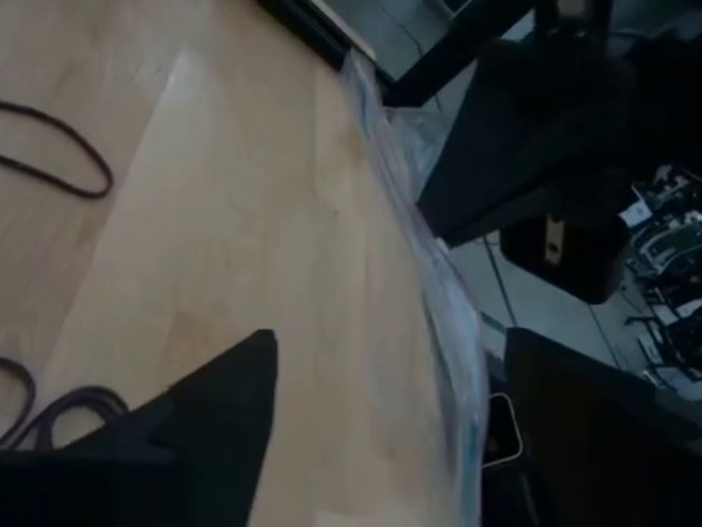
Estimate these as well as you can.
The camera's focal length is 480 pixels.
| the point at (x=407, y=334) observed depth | 0.361m. |
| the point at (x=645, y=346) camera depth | 4.050m. |
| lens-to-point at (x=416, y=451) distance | 0.296m. |
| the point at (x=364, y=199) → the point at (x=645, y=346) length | 4.490m. |
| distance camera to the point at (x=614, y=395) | 0.071m. |
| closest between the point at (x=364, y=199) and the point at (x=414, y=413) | The point at (x=414, y=413). |
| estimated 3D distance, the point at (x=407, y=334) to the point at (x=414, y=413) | 0.064m. |
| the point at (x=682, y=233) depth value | 4.575m. |
